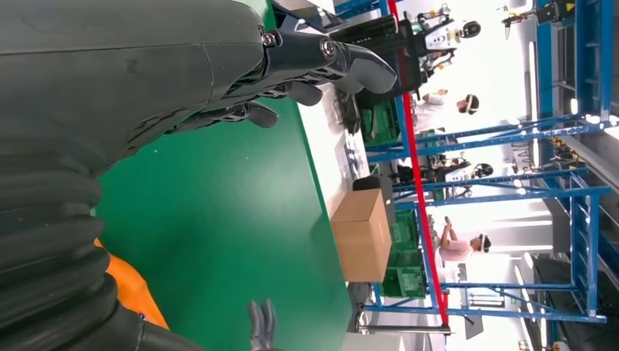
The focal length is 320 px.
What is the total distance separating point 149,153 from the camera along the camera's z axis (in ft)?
1.255
